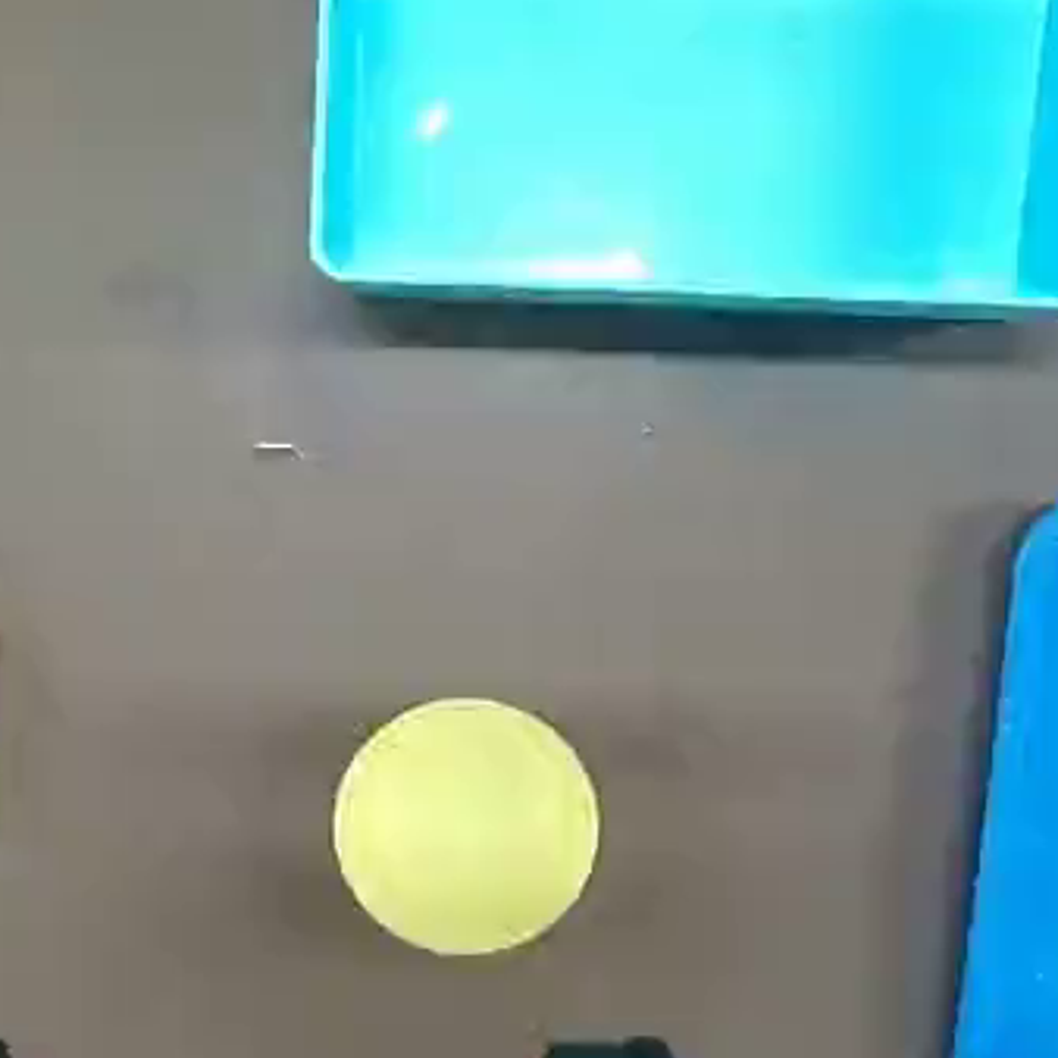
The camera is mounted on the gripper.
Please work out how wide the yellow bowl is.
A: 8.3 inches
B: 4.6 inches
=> B
